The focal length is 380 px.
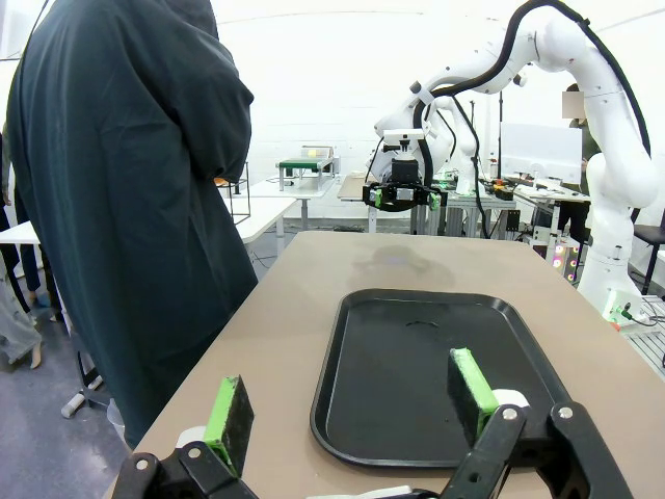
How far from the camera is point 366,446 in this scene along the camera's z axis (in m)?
0.301

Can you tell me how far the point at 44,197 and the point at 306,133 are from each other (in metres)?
3.535

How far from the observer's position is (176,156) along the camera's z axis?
41.8cm

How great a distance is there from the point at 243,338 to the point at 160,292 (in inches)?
4.86

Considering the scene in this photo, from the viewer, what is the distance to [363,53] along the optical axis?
3396mm

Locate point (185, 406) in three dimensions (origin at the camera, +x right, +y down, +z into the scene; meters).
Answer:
(-0.152, 0.155, 0.344)

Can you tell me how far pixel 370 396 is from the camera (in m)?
0.367

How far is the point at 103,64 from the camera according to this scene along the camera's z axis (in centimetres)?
32.5

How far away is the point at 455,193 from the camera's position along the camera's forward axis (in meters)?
2.315

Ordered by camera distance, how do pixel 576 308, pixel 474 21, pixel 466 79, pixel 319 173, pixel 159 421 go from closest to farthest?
1. pixel 159 421
2. pixel 576 308
3. pixel 466 79
4. pixel 319 173
5. pixel 474 21

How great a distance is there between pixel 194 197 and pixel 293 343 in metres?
0.236

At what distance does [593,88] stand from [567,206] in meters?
2.421

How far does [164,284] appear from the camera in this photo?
17.47 inches

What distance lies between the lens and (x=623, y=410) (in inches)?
11.89

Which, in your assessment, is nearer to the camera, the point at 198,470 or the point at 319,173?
the point at 198,470

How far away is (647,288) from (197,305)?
3.114m

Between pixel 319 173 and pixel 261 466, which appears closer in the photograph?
pixel 261 466

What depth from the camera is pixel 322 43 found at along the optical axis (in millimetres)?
3382

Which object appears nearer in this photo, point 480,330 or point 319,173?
point 480,330

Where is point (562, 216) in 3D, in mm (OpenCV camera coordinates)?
(1822, -312, 2611)

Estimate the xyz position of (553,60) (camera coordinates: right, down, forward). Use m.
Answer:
(0.409, -0.364, 0.552)

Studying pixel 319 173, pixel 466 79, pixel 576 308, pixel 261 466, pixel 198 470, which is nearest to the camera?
pixel 198 470

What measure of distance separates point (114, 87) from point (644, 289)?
3.280 m
